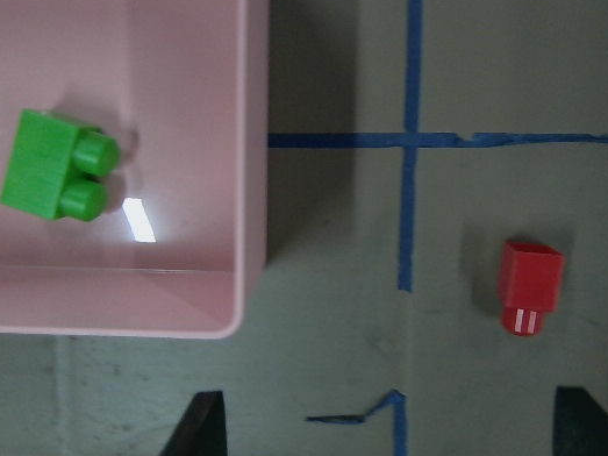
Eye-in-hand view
[request] For alignment with the green block near <61, 152>, how should the TCP move across and up or down in its own frame in centimetres?
[reply] Left: 19.2 centimetres, up: 7.5 centimetres
[request] Looking down the gripper's axis, how far ahead of the tips is the green block near <61, 152> in centimetres?
[reply] Roughly 18.5 centimetres
[request] Determine the axial distance between the fingertips and the red block near <531, 272>. I need it in centimetres.
[reply] Roughly 17.6 centimetres
[request] How much lateral travel brings the tool tip in line with the red block near <531, 272> in centimetres?
[reply] Right: 10.3 centimetres
